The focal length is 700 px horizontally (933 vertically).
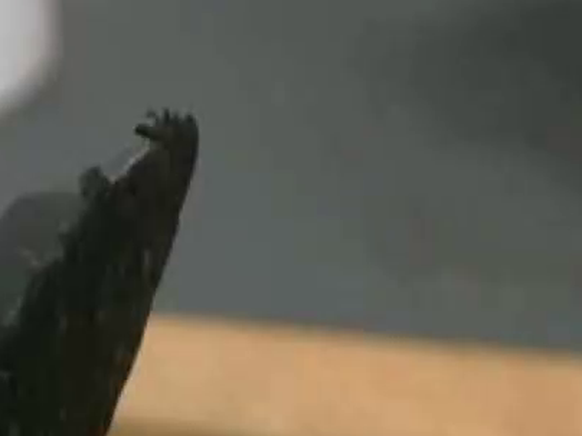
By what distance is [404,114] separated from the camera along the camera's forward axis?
414mm

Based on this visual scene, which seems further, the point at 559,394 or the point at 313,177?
the point at 313,177

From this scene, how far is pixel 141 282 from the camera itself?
113mm

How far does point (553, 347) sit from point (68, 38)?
0.440 m

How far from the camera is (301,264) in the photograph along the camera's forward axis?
33.0 cm

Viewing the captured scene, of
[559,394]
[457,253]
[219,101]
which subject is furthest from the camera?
[219,101]

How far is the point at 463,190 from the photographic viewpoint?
34.8 centimetres

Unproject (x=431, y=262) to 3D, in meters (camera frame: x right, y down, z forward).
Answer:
(0.063, 0.015, 0.315)

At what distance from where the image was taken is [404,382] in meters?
0.270

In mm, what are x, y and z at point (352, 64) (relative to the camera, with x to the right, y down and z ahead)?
(42, -79, 475)

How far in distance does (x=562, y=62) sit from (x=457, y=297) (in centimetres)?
20.1

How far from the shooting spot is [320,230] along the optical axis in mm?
345

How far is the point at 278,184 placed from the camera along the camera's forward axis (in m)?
0.381

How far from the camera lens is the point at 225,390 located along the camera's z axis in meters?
0.285

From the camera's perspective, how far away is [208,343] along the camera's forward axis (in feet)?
1.004

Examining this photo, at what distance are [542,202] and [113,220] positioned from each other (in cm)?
26.9

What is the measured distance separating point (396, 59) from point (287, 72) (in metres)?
0.074

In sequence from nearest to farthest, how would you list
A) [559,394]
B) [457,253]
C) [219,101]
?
[559,394] < [457,253] < [219,101]

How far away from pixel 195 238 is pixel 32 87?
218mm

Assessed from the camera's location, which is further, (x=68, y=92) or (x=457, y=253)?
(x=68, y=92)

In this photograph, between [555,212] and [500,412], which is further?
[555,212]

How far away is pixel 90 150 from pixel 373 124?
165 mm

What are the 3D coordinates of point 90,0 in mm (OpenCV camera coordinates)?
(-169, -142, 642)
